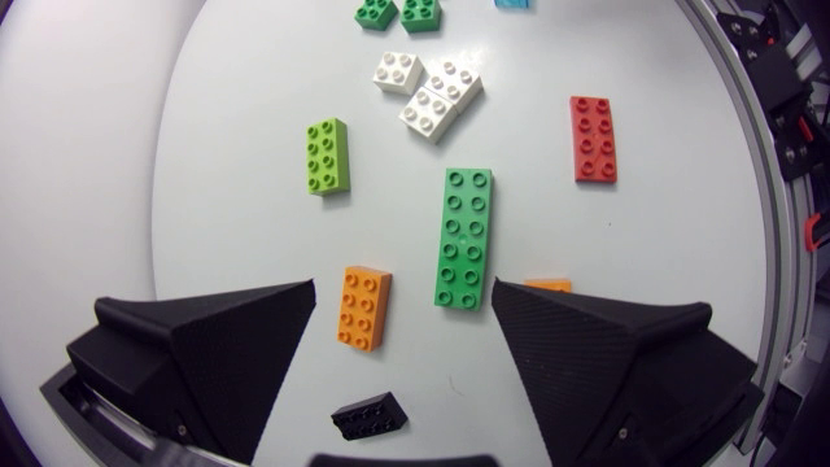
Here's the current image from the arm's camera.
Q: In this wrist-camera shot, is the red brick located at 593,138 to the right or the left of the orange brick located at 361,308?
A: Right.
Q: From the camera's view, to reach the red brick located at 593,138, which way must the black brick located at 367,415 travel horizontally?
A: Right.
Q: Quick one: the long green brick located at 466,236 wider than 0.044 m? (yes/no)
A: No.
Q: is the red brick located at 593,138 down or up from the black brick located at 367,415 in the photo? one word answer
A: Up.
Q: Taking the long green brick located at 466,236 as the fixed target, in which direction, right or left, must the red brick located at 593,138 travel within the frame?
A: Left.
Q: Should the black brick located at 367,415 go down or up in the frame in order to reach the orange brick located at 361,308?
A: Up.
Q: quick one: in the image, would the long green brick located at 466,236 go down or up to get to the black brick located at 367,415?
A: Down.
